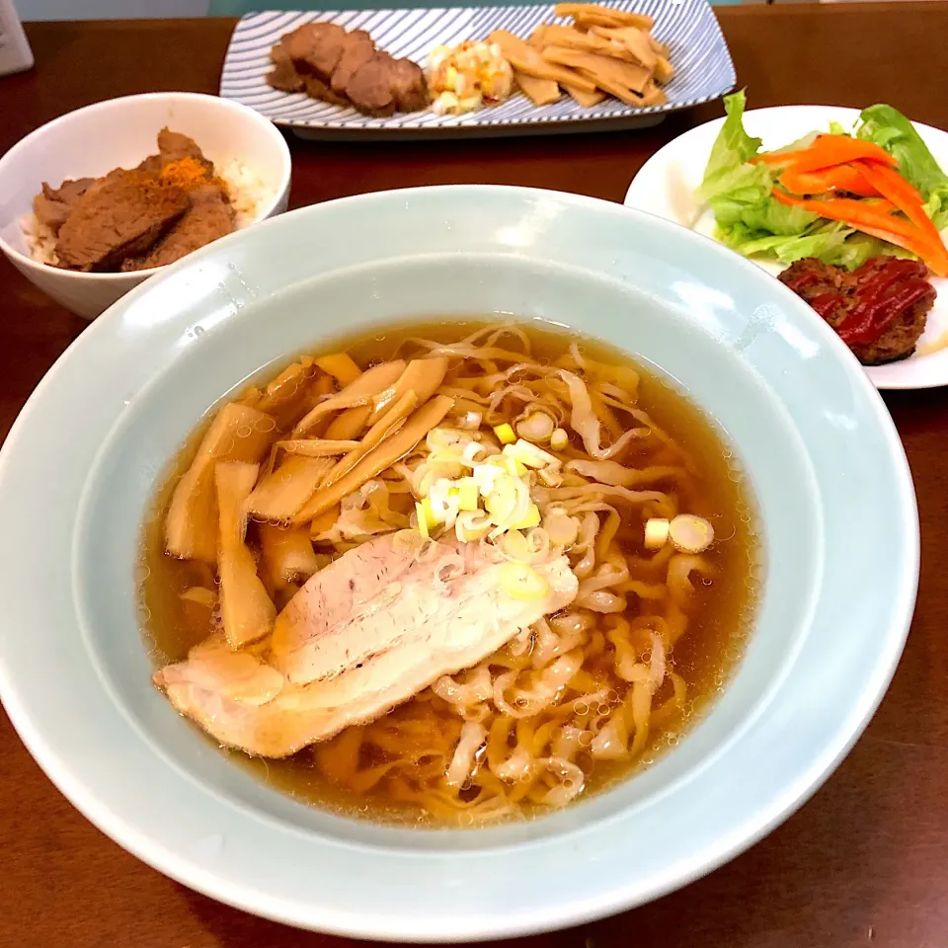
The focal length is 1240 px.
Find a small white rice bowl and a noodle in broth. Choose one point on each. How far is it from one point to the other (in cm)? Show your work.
Small white rice bowl: at (229, 175), depth ≈ 46.5 cm
Noodle in broth: at (587, 514), depth ≈ 38.1 cm
Difference in the image plane ≈ 17.8 cm
Depth difference = 46.5 − 38.1 = 8.4 cm
Total distance = √(difference in the image plane² + depth difference²) = √(17.8² + 8.4²) = 19.7 cm
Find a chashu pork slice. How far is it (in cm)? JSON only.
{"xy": [359, 646], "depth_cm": 35.3}
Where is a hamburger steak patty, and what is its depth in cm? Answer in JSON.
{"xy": [868, 302], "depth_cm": 41.7}
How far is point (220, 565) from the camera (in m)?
0.36
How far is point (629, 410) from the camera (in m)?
0.40
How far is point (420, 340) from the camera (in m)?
0.41
